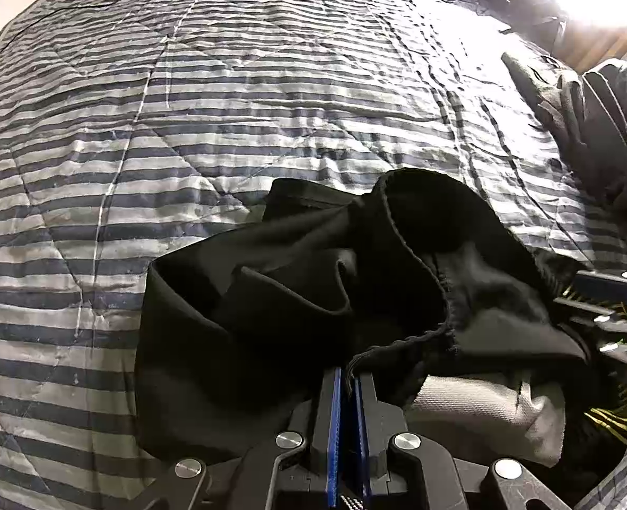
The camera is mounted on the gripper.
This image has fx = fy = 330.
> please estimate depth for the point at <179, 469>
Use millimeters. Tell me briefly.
Roughly 63 mm from the viewpoint.
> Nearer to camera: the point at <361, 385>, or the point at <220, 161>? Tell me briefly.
The point at <361, 385> is closer to the camera.
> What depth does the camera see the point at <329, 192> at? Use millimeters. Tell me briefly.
Maybe 208 mm.
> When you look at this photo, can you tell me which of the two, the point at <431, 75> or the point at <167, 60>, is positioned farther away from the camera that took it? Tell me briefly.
the point at <431, 75>
